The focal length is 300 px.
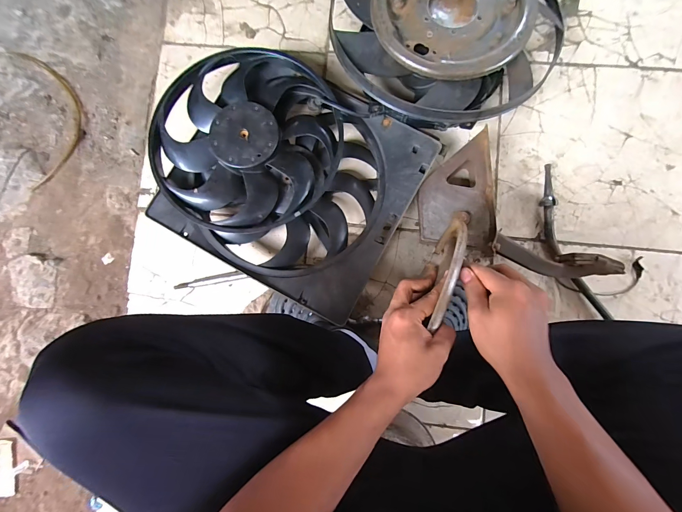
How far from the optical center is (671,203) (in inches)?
24.84

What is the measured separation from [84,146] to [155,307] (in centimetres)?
38.5

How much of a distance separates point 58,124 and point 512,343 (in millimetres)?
970

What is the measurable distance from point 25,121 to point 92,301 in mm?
425

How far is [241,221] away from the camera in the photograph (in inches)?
23.02

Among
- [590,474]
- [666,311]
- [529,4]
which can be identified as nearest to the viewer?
[590,474]

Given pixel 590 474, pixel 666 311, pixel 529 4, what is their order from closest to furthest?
pixel 590 474 < pixel 529 4 < pixel 666 311

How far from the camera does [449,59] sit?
0.544 metres

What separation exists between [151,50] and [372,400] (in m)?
0.844

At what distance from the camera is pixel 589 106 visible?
0.647 meters

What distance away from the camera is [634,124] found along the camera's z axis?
0.643 metres

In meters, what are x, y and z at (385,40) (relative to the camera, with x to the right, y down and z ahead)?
(0.080, -0.389, 0.548)

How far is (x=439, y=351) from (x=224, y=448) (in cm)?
24.1

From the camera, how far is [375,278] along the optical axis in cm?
66.4

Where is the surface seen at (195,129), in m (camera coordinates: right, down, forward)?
(-0.288, -0.251, 0.603)

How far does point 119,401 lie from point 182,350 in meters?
0.062

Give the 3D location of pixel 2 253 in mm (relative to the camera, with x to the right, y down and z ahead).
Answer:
(-733, -5, 659)

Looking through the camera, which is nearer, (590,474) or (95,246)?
(590,474)

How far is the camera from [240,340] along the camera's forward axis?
373 millimetres

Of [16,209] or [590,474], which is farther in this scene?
[16,209]

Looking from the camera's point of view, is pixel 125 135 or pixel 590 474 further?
pixel 125 135

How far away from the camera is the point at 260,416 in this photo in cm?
33.2

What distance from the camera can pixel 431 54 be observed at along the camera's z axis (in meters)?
0.552
